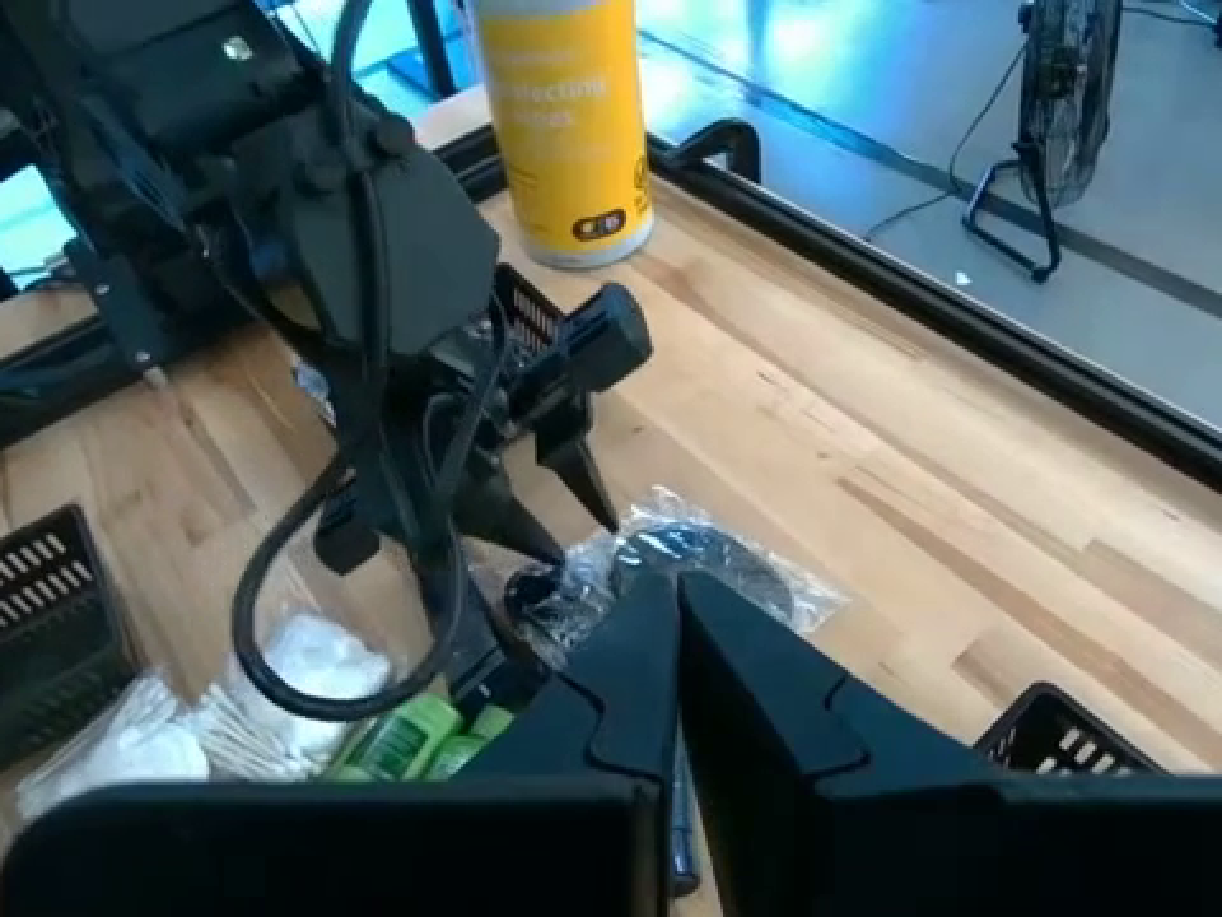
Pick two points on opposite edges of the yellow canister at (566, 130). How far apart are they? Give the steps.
Real span ≈ 9.9 cm
Endpoints: (497, 137), (641, 123)
Span in pixels = √((641 - 497)² + (137 - 123)²) = 145 px
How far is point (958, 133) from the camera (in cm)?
230.0
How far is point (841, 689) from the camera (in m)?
0.072
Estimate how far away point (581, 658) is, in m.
0.078
